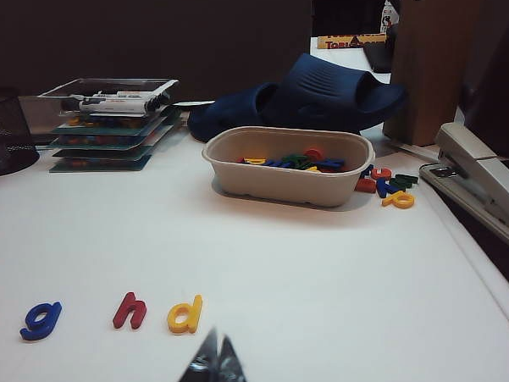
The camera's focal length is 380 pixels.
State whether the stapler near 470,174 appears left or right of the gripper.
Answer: right
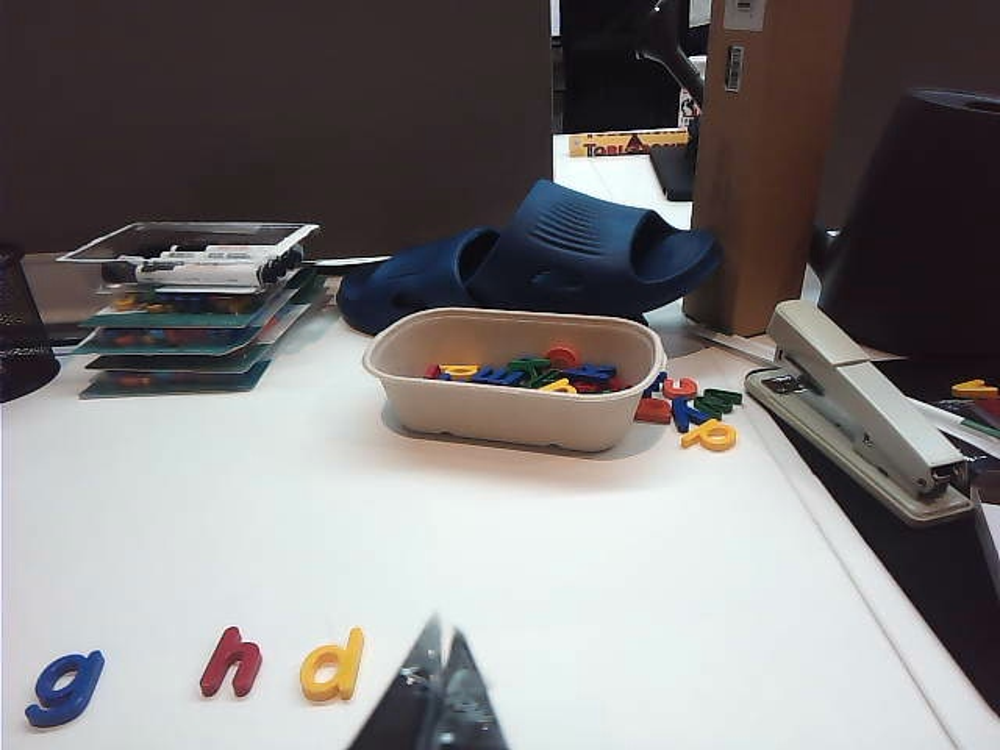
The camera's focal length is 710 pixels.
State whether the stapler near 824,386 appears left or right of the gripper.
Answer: right
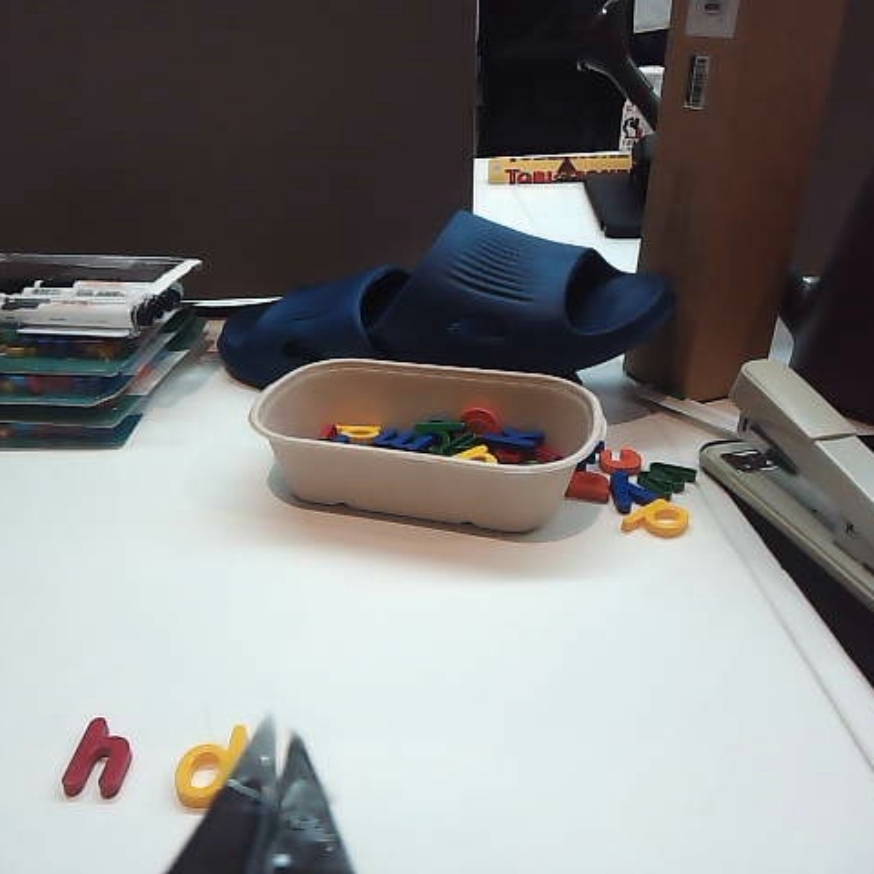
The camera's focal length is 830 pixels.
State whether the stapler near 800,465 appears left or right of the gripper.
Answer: right
